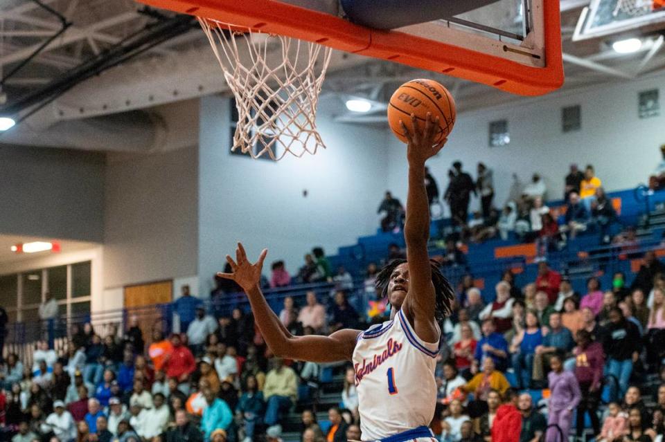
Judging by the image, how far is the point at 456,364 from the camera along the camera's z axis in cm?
1301

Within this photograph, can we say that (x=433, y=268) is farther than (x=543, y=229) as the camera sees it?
No

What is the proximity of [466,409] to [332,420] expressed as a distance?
1.57 m

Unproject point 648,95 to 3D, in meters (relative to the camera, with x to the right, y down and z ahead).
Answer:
(6.19, -2.47, 20.38)

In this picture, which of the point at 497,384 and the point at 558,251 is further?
the point at 558,251

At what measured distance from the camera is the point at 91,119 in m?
20.2

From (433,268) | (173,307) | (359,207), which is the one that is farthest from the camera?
(359,207)

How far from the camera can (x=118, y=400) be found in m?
16.3

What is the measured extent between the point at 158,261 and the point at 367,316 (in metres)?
6.39

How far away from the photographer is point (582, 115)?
21.3 metres

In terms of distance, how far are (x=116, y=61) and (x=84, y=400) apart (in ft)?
18.3

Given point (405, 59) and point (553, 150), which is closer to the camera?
point (405, 59)

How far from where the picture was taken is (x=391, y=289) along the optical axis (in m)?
4.54

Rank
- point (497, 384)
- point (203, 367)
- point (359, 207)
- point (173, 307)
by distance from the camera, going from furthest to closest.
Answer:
point (359, 207) > point (173, 307) > point (203, 367) > point (497, 384)

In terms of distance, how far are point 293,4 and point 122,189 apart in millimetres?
17549

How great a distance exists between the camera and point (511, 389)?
11.8 m

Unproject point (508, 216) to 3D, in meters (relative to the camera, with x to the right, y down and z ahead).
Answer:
(3.24, -0.09, 19.16)

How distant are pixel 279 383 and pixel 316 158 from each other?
8.97 m

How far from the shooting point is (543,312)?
1294cm

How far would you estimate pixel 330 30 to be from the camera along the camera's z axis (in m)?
5.27

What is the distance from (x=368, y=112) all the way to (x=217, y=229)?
4.78 meters

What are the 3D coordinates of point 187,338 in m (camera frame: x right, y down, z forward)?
(-2.40, 1.94, 17.16)

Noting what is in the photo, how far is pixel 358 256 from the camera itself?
20766 millimetres
